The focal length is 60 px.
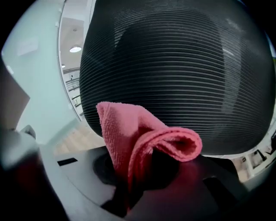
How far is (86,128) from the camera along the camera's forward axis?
851 millimetres
